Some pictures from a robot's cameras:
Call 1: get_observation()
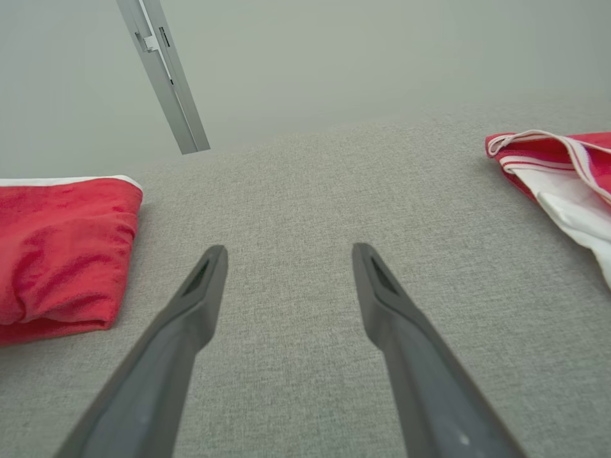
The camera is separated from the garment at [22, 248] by 19 cm.
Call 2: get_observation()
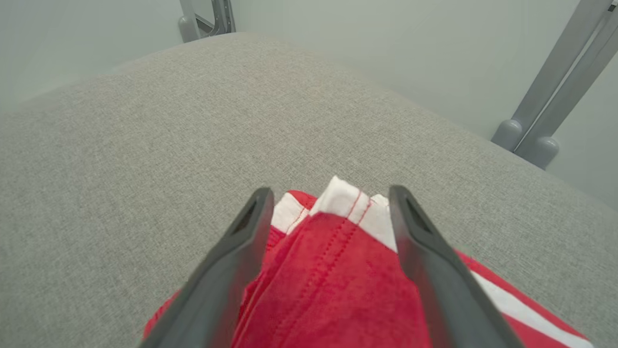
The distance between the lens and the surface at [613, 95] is 39 cm.
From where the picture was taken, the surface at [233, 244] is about 8 cm away.
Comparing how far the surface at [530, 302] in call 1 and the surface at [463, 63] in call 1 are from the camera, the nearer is the surface at [530, 302] in call 1.
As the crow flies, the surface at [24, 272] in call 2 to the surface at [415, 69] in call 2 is 66 cm.
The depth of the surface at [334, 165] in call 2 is 24 cm.
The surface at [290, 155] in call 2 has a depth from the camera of 25 cm.
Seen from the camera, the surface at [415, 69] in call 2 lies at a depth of 61 cm.
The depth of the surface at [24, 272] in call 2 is 19 cm.
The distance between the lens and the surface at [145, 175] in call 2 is 24 cm.
